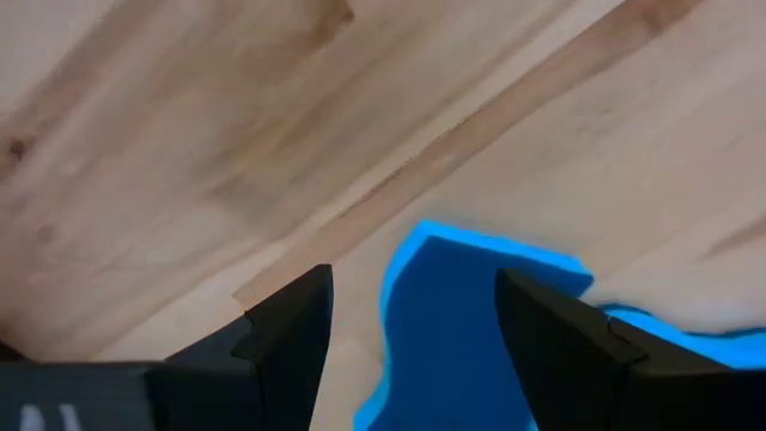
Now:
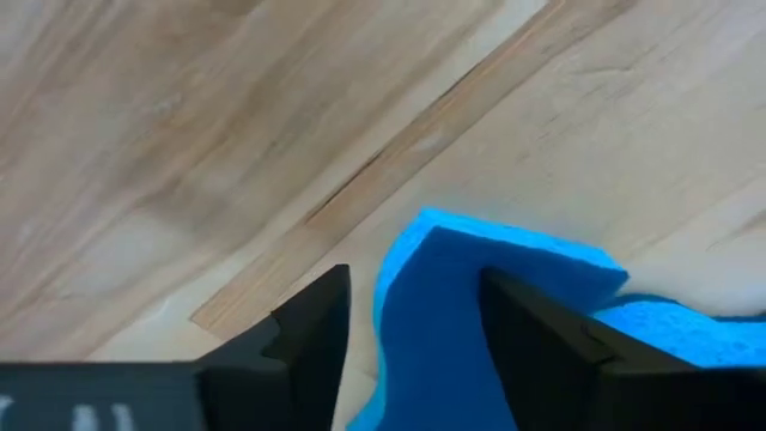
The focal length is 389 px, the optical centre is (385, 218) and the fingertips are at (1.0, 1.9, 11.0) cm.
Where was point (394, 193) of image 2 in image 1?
[412, 201]
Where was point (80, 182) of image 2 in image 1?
[166, 174]
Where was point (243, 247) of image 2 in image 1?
[285, 237]
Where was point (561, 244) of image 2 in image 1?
[539, 252]
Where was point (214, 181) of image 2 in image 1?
[270, 180]
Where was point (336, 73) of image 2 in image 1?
[377, 103]
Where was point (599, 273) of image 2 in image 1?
[568, 277]
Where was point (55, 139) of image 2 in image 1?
[154, 138]
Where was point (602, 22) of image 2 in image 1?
[591, 74]
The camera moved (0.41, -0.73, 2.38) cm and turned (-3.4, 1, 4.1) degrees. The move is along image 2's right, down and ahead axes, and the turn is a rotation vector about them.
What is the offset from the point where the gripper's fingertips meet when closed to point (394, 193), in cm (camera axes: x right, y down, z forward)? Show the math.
In image 1: (412, 201)
Lens distortion: small
Corrected for the turn = (412, 201) rotated by (3.4, -1, -4.1) degrees = (403, 176)
Disparity in y = 176 - 193 = -17 px
Pixels from centre = 176 - 218 = -42 px
Depth = (focal length * move down - pixels from centre * move ahead) / disparity = (389 * (-0.73) - (-42) * 2.38) / (-17) = (-283.97 - (-99.96)) / (-17) = -184.01 / (-17) = 10.8 cm
Right of the camera = (x - centre x) * depth / focal length = (394 - 385) * 10.8 / 389 = 0.2 cm
Down from the camera = (y - centre y) * depth / focal length = (193 - 218) * 10.8 / 389 = -0.7 cm
Offset = (right, down, depth) - fingertips = (0.2, -0.7, 10.8) - (1.0, 1.9, 11.0) = (-0.8, -2.6, -0.2) cm
Would closing now pinch that exact spot? no
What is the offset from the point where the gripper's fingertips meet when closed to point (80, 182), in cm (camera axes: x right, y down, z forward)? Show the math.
In image 1: (166, 174)
Lens distortion: small
Corrected for the turn = (166, 174) rotated by (3.4, -1, -4.1) degrees = (152, 166)
Disparity in x = 152 - 80 = 72 px
Pixels from centre = 152 - 385 = -233 px
Depth = (focal length * move right - pixels from centre * move ahead) / disparity = (389 * 0.41 - (-233) * 2.38) / 72 = (159.49 - (-554.54)) / 72 = 714.03 / 72 = 9.9 cm
Right of the camera = (x - centre x) * depth / focal length = (80 - 385) * 9.9 / 389 = -7.8 cm
Down from the camera = (y - centre y) * depth / focal length = (182 - 218) * 9.9 / 389 = -0.9 cm
Offset = (right, down, depth) - fingertips = (-7.8, -0.9, 9.9) - (1.0, 1.9, 11.0) = (-8.8, -2.8, -1.1) cm
Would closing now pinch that exact spot? no
